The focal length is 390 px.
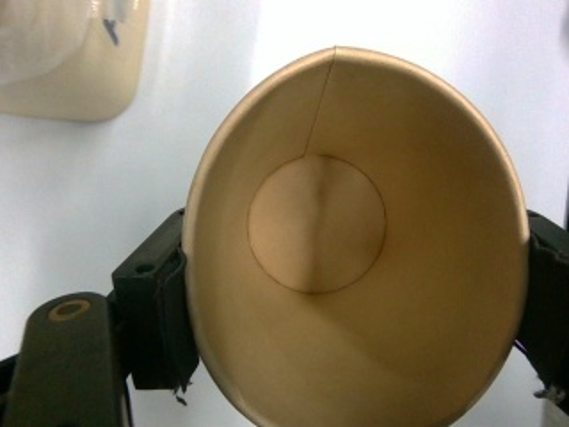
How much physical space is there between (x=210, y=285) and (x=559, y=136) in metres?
0.28

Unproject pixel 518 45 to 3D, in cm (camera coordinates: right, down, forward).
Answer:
(16.2, -11.6, 25.2)

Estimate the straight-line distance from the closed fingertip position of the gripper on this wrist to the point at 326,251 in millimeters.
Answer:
33

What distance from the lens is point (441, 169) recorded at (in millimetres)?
84

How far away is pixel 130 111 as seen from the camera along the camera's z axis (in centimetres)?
23.7

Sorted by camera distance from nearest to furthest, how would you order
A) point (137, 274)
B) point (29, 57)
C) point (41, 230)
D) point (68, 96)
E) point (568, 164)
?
point (137, 274) < point (29, 57) < point (68, 96) < point (41, 230) < point (568, 164)

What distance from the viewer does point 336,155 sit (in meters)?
0.13

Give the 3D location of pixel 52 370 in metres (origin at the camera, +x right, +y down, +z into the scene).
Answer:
(-0.031, 0.021, 0.054)

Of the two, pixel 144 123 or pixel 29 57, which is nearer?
pixel 29 57

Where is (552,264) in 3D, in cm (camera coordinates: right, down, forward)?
(4.9, 0.9, 6.6)

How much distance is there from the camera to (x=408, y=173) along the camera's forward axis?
9.9 cm

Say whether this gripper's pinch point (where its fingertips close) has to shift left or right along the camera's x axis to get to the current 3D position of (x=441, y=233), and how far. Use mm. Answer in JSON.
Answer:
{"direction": "right", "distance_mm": 19}

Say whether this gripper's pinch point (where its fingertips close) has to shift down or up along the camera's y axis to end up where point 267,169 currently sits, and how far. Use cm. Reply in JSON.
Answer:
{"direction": "up", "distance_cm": 2.0}

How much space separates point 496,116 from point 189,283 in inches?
9.99

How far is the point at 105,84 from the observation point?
19.8cm

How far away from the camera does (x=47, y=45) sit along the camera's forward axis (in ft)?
0.46

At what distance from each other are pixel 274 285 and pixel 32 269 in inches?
6.74

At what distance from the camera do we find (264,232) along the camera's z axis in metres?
0.14

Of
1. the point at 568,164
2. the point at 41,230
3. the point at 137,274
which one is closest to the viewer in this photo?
the point at 137,274

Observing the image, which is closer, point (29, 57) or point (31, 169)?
point (29, 57)

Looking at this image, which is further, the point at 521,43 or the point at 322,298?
the point at 521,43

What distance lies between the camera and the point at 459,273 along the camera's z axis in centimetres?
8.5

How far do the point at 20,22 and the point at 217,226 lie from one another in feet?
0.32

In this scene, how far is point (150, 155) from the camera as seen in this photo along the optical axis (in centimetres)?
23.7

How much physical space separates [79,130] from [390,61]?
0.722ft

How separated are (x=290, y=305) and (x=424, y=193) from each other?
0.06 m

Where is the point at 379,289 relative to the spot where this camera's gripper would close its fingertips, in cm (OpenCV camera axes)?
(1.1, 1.8, 1.0)
